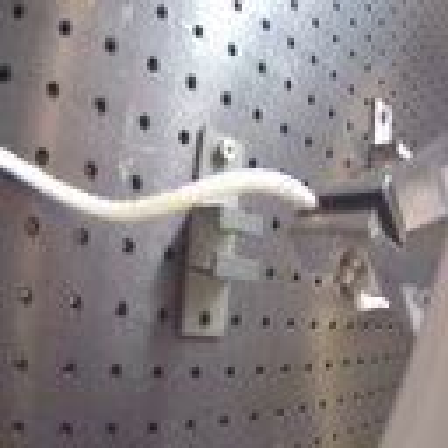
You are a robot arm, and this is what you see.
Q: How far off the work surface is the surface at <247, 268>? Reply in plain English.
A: Its height is 0.028m.
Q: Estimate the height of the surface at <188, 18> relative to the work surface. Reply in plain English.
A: Its height is 0.000m.
